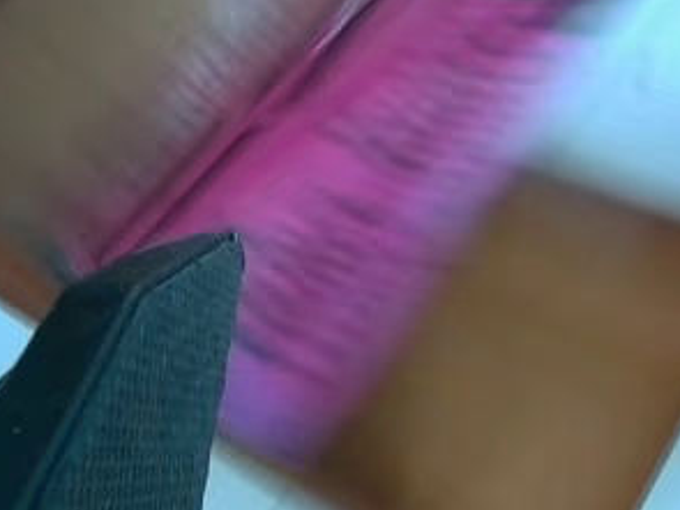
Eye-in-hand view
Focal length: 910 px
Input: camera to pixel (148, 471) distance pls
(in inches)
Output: 3.2 in.
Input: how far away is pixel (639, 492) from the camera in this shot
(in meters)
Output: The camera is 0.310 m from pixel (639, 492).
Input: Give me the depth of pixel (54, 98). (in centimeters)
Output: About 30.3 cm from the camera.
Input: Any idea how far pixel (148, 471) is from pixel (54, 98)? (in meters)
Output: About 0.245 m, straight-line.
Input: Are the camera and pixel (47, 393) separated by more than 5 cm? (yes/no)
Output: Yes.
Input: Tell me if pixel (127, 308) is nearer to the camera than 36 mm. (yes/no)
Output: No.
